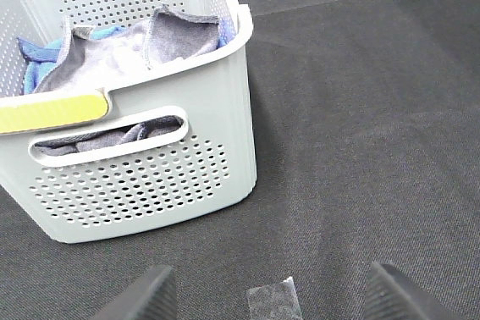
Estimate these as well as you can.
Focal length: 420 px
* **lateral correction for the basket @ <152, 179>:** left
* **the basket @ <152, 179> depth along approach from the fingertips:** 0.25 meters
